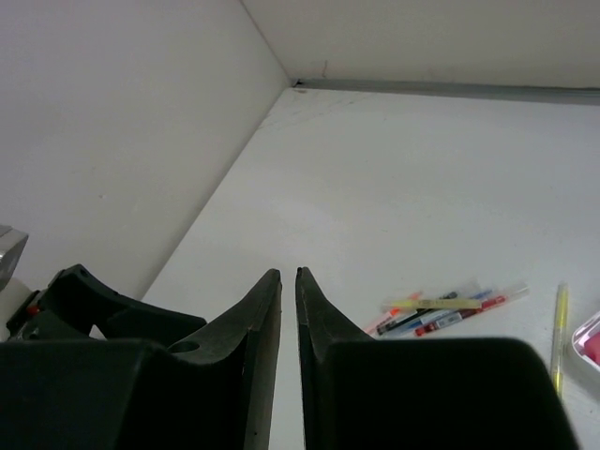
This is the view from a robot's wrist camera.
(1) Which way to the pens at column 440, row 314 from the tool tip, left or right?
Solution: right
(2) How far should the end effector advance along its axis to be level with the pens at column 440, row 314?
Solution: approximately 5.1 inches
